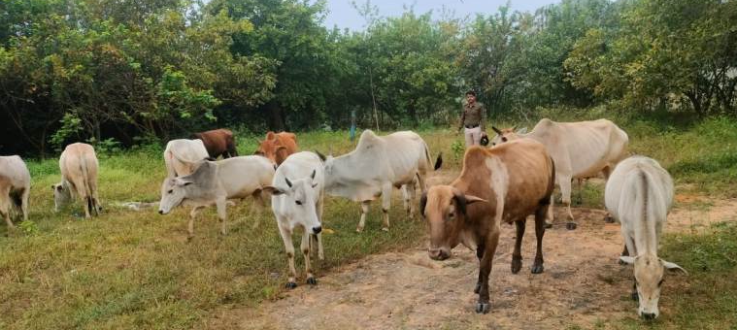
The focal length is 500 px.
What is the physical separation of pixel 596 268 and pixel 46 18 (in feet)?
50.0

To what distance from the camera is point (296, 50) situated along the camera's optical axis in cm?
2121

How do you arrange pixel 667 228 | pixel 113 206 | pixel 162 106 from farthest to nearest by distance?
pixel 162 106, pixel 113 206, pixel 667 228

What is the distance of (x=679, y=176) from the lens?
9437 millimetres

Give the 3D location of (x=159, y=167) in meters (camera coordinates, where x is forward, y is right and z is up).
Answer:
(13.26, -5.56, -0.06)

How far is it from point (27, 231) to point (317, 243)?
477cm

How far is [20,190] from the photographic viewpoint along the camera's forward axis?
846 centimetres

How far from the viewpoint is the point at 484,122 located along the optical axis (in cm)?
1027

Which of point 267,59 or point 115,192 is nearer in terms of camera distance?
point 115,192

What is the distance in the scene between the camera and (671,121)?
46.7 feet

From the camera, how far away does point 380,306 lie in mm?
4836

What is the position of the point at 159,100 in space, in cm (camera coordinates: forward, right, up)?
(1492, -626, 194)

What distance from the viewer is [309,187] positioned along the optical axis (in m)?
5.53

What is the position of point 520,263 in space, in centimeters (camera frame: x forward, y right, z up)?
(539, 166, -107)

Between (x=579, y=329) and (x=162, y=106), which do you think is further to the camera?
(x=162, y=106)

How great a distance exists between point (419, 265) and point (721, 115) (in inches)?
449

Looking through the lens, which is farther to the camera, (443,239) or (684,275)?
(684,275)

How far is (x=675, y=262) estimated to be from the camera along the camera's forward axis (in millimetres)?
5277

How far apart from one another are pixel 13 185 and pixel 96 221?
144 centimetres

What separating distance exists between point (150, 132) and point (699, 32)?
51.7 feet

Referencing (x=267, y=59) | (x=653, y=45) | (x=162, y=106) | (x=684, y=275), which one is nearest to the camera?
(x=684, y=275)

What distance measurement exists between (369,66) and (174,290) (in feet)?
68.3

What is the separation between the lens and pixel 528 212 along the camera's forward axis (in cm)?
498
